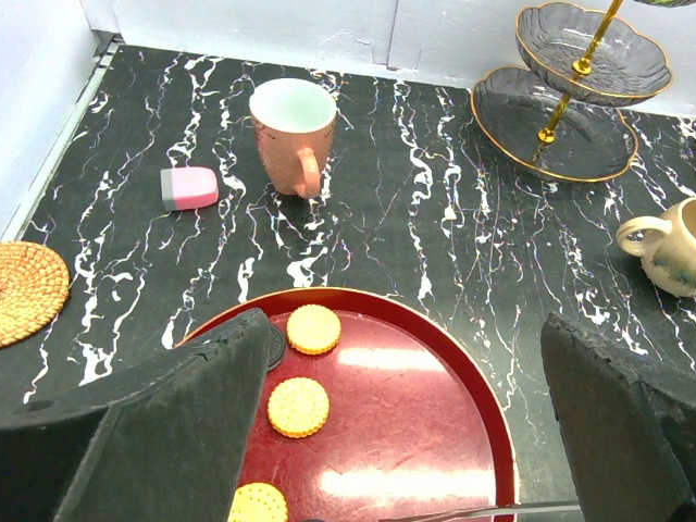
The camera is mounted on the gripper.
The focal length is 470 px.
Question: Is the beige mug at pixel 693,250 farther from the right or left edge of the photo?
Answer: Left

Question: If I stand where the camera is, which way do I move my hand to go from the beige mug at pixel 693,250 to the pink-sided mug at pixel 293,108, left or right?
Answer: Left

Question: If detections are sorted by top-left-origin y in ascending order, which comes first, the pink-sided mug at pixel 293,108 or the beige mug at pixel 693,250?
Answer: The pink-sided mug

